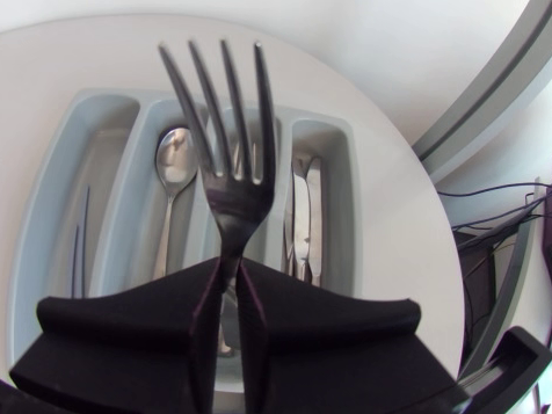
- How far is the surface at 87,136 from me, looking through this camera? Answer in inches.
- 8.8 inches.
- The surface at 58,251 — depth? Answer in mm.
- 187 millimeters.
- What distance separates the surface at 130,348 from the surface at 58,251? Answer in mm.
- 238 millimeters.
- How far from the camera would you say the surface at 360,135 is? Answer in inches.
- 13.0 inches.
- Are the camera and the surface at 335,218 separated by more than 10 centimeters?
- Yes.
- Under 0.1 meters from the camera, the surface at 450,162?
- No.
